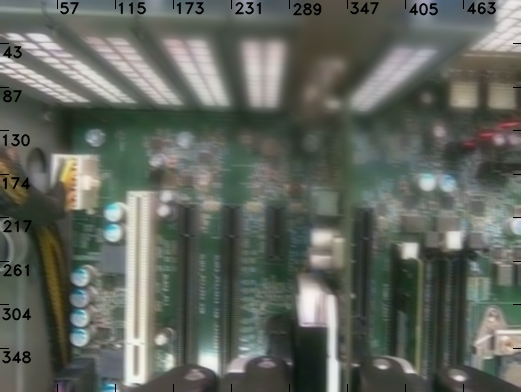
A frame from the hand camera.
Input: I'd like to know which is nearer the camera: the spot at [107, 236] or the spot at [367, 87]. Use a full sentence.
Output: Between the spot at [107, 236] and the spot at [367, 87], the lens is nearest to the spot at [367, 87].
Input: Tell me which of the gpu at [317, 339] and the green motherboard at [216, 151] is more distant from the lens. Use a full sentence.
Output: Comparing how far the gpu at [317, 339] and the green motherboard at [216, 151] are from the camera, the farther is the green motherboard.
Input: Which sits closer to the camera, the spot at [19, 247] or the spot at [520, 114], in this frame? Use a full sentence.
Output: Of the spot at [19, 247] and the spot at [520, 114], nearest the camera position is the spot at [19, 247].
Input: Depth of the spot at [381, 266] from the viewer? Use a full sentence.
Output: Along the camera's viewing axis, the spot at [381, 266] is 8.1 inches out.
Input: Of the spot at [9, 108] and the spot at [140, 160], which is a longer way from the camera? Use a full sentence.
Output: Seen from the camera, of the spot at [9, 108] and the spot at [140, 160] the further one is the spot at [140, 160].
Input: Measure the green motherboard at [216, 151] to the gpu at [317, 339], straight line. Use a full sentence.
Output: The real-world distance between the green motherboard at [216, 151] and the gpu at [317, 339] is approximately 4.4 inches.
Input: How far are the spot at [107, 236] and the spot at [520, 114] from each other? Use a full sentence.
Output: distance from the spot at [107, 236] to the spot at [520, 114] is roughly 7.8 inches
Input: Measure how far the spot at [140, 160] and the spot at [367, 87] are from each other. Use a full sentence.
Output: The spot at [367, 87] lies at a distance from the spot at [140, 160] of about 4.4 inches.
